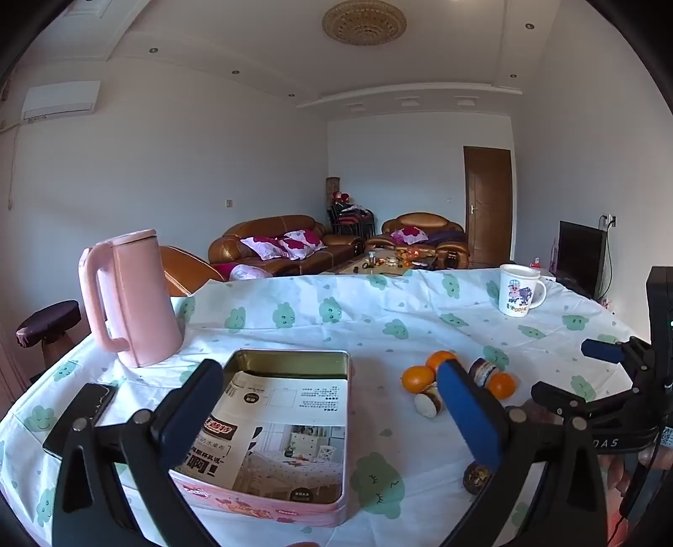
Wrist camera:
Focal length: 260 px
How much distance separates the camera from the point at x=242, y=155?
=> roughly 2843 mm
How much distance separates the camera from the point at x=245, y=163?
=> roughly 2919 mm
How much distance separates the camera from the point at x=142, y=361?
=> roughly 332 mm
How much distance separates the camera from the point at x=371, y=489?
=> roughly 166 mm
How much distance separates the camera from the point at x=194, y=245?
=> roughly 2457 mm
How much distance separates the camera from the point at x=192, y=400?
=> roughly 77 mm
